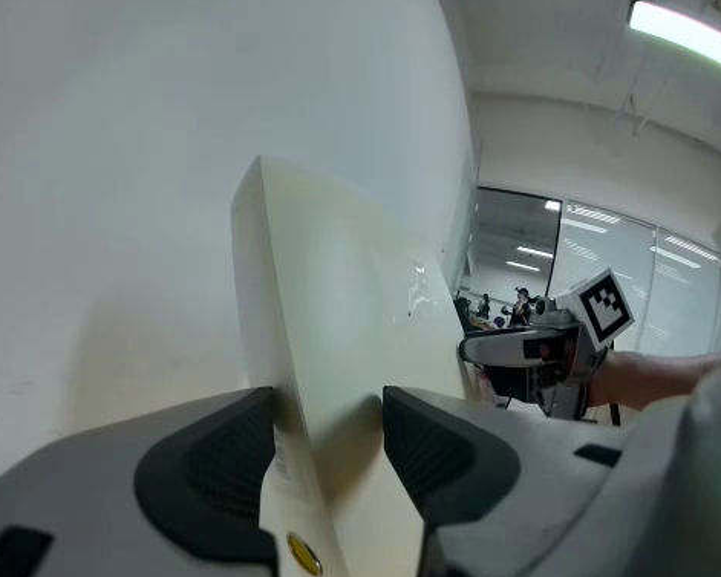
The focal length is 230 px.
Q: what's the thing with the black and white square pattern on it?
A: a hand-held gripper with a marker
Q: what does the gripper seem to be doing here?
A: gripping a pale box-like object
Q: Say which is nearer to the lens: the spot at pixel (x=519, y=270) or the spot located at (x=326, y=329).
A: The spot located at (x=326, y=329) is the nearer one.
Q: need distance the spot located at (x=326, y=329) to the spot at pixel (x=260, y=363)
A: The distance is about 3.7 cm.
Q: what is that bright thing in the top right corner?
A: it's a long ceiling light.
